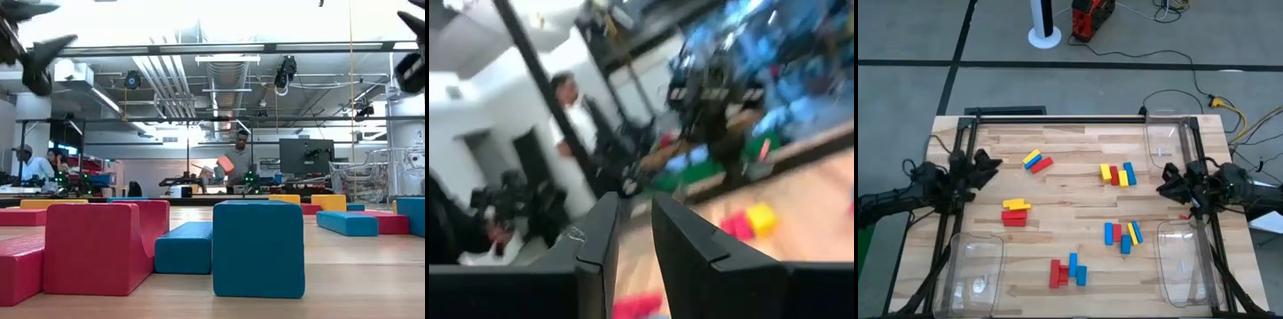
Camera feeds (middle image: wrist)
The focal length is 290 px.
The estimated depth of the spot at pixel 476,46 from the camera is 132 inches.
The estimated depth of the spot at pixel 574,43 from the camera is 127 inches.
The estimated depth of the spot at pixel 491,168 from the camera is 156 inches.
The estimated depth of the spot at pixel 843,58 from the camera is 131 inches.
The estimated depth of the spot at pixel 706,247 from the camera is 3 inches.
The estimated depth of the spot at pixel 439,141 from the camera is 138 inches.
